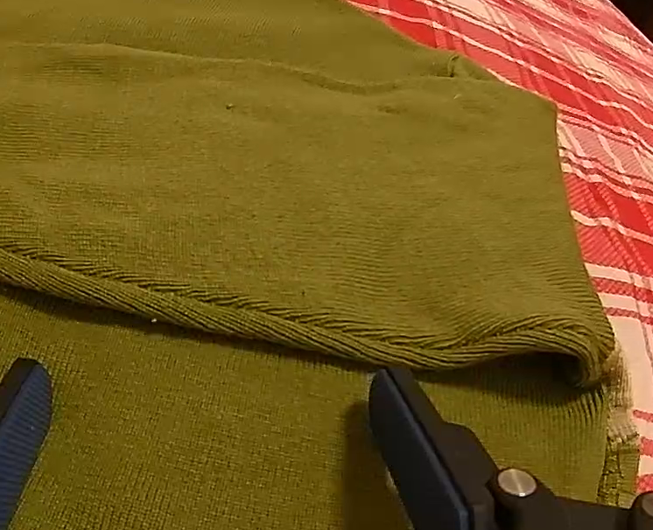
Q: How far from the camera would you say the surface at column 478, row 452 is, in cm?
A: Looks like 8.6 cm.
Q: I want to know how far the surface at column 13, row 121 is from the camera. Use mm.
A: Roughly 148 mm from the viewpoint.
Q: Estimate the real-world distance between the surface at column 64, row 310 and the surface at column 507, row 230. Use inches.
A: My estimate is 5.6 in.
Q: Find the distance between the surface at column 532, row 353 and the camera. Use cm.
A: The depth is 15.0 cm.
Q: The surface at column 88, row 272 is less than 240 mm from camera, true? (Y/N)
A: Y.
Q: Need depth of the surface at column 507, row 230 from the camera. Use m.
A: 0.180 m.
